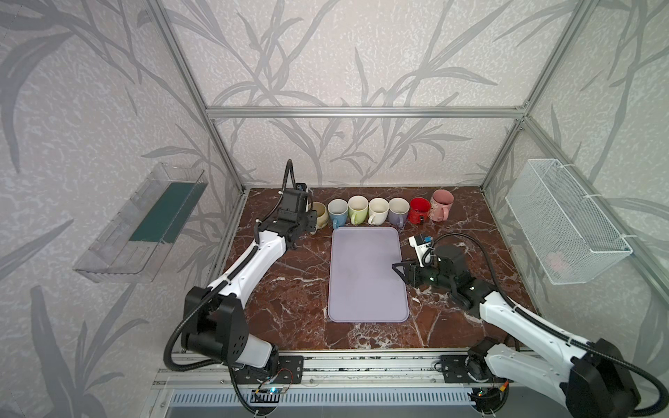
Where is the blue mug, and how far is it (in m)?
(338, 208), 1.055 m
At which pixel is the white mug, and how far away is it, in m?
(378, 207), 1.076 m
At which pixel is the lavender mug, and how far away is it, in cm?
(399, 207), 107.9 cm
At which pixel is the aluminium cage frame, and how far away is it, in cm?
(212, 113), 95.9 cm
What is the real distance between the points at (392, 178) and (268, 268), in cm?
83.8
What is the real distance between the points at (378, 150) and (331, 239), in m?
0.443
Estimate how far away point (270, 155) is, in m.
1.148
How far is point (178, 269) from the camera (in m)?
0.849
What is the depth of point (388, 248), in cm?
101.9
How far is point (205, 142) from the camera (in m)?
0.998
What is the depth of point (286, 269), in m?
0.969
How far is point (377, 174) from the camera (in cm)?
123.6
